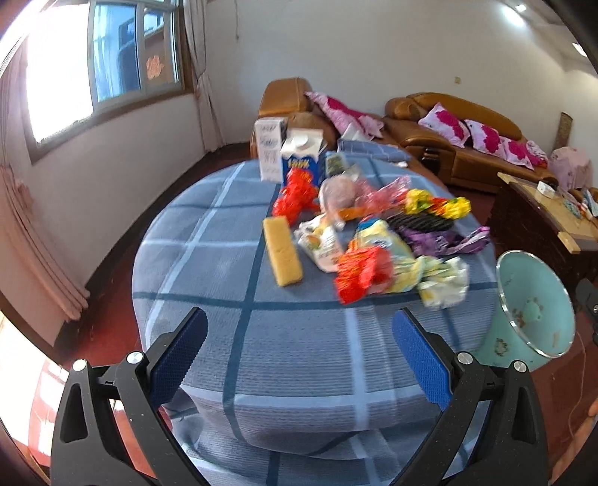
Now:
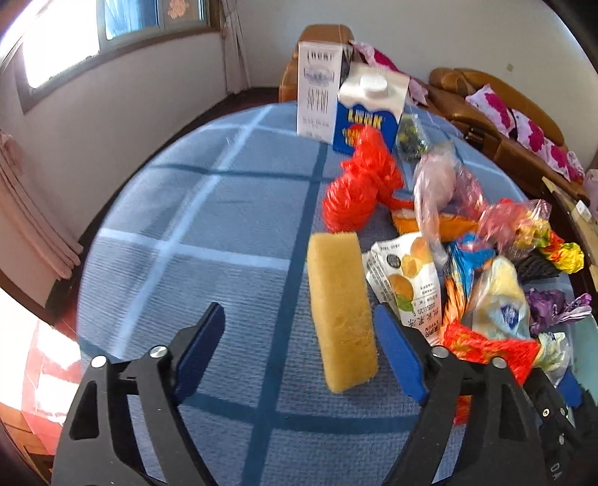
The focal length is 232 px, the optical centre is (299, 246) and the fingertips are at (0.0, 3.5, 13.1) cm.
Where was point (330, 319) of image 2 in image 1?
[274, 251]
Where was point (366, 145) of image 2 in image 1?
[292, 178]
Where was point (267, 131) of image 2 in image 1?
[242, 180]
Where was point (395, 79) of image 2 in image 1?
[315, 133]
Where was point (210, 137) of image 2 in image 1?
[206, 187]
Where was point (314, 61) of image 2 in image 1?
[265, 133]
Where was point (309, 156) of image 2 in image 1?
[269, 192]
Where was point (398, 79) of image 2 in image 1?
[316, 132]
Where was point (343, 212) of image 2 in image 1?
[281, 213]
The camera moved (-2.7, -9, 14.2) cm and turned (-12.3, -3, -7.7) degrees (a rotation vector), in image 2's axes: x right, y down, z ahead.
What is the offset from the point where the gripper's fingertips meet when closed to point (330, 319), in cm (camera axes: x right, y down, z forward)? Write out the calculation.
Same point in image 1: (274, 251)
Lens distortion: small
With the camera's turn undone = (274, 251) rotated by (12.3, 3, 7.7) degrees = (289, 198)
Parallax in y = 198 − 319 = -121 px
Pixels from centre = 198 − 246 = -48 px
Depth = (focal length × move down − pixels from centre × move ahead) ÷ parallax = (232 × (-9) − (-48) × 14.2) ÷ (-121) = (-2088 − (-681.6)) ÷ (-121) = -1406.4 ÷ (-121) = 11.6 cm
Right of the camera ≈ 1.6 cm
Down from the camera ≈ 3.9 cm
From the fingertips = (right, down, depth) − fingertips = (1.6, 3.9, 11.6) − (0.0, 3.5, 13.1) = (1.6, 0.4, -1.5) cm
Is that point where the fingertips would close? yes
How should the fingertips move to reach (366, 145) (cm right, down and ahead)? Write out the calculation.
Same point in image 1: (292, 178)
Lens distortion: too large to triangulate
Depth by eye ≈ 16.4 cm
Right of the camera ≈ 5.2 cm
Down from the camera ≈ -7.9 cm
From the fingertips = (right, down, depth) − fingertips = (5.2, -7.9, 16.4) − (0.0, 3.5, 13.1) = (5.2, -11.4, 3.3) cm
Is that point where the fingertips would close? no
